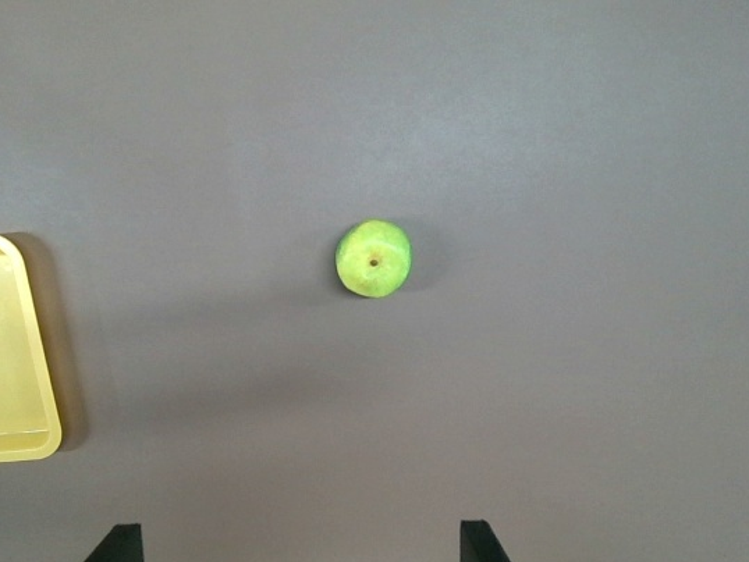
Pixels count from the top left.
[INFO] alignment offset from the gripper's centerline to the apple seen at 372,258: Right: 4.8cm, up: 9.3cm
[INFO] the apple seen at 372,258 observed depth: 52.3cm
